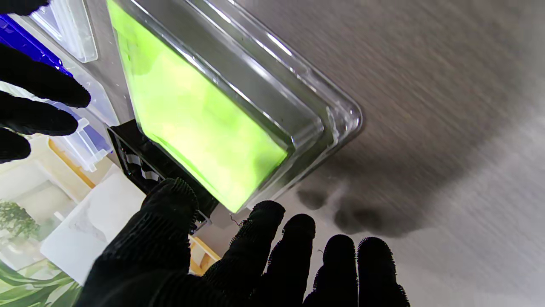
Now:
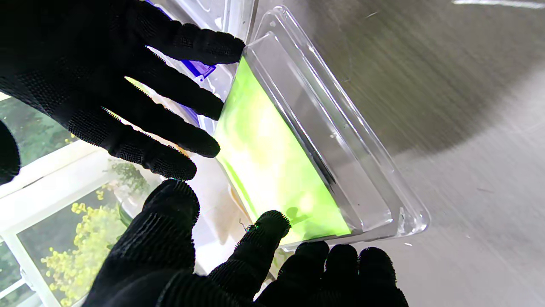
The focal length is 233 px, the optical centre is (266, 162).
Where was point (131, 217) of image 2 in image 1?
[16, 271]
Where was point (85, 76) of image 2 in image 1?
out of view
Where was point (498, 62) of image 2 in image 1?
[289, 24]
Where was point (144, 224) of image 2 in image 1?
on the gripper
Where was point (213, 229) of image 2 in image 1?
hidden
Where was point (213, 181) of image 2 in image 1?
[130, 210]
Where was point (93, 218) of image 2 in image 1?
out of view
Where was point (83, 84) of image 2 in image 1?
out of view
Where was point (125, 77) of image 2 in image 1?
out of view
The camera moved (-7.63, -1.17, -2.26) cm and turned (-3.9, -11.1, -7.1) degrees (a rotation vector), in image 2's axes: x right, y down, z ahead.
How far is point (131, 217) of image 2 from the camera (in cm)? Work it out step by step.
Same point in image 1: (16, 271)
Lens distortion: too large to triangulate
Depth ~ 51.6 cm
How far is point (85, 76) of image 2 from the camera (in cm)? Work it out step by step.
Same point in image 1: out of view, so can't triangulate
Depth ~ 14.0 cm
